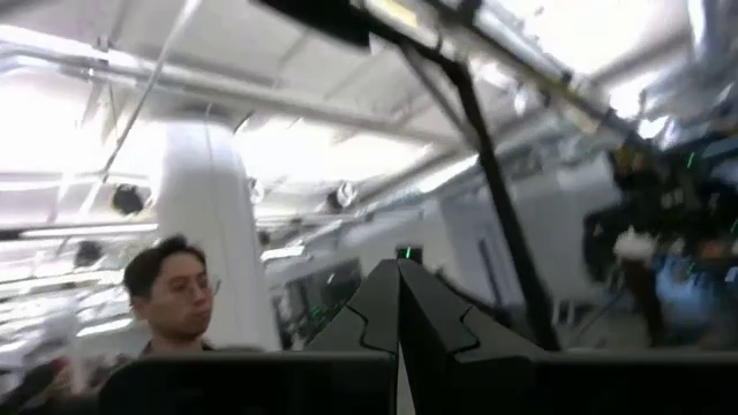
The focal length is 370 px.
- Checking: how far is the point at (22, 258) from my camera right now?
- Roughly 380.1 centimeters.
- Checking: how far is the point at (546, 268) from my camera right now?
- Roughly 493.8 centimeters.
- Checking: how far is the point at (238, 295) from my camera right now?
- Roughly 276.2 centimeters.
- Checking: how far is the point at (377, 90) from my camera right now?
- Roughly 343.7 centimeters.
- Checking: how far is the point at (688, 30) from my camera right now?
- Roughly 348.4 centimeters.
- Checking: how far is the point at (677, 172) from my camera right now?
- Roughly 57.5 centimeters.
